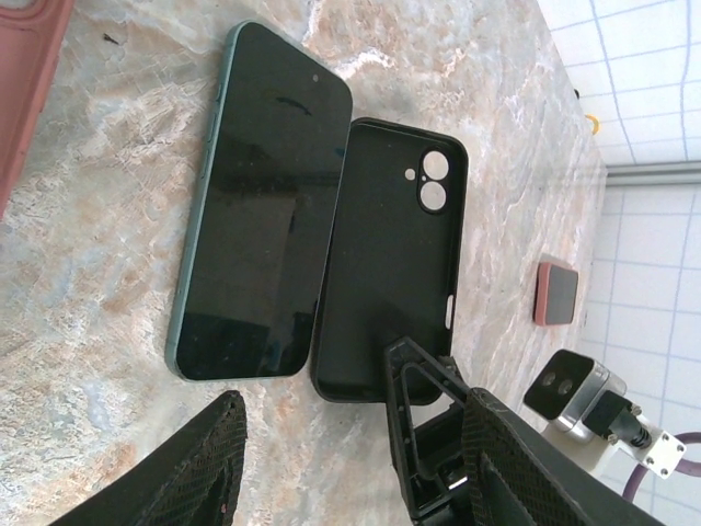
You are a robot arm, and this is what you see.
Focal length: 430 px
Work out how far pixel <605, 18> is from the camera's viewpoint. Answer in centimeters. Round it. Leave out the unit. 45
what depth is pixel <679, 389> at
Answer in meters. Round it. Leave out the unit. 0.66
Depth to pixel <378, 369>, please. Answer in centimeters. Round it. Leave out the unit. 24
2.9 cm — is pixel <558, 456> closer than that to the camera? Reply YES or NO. NO
